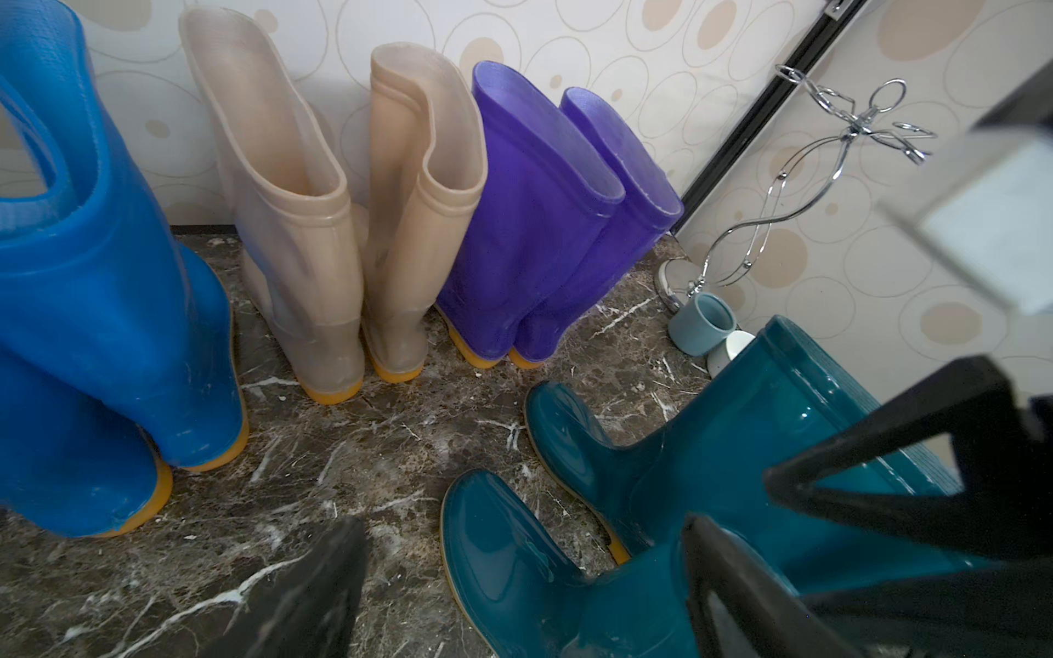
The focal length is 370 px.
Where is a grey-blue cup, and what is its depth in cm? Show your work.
Location: (703, 321)
Edges: (678, 348), (724, 301)
Size in the image = √((724 − 678)² + (348 − 301)²) = 66 px
Actual size ≈ 10.4 cm
Distance = focal length × actual size ÷ size in the image = 370 × 10.4 ÷ 66 = 58.3 cm
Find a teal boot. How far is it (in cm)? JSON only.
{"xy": [784, 398], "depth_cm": 24.8}
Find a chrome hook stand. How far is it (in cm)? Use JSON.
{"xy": [850, 135], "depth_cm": 47.2}
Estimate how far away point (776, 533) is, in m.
0.264
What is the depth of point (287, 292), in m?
0.241
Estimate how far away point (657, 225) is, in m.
0.281
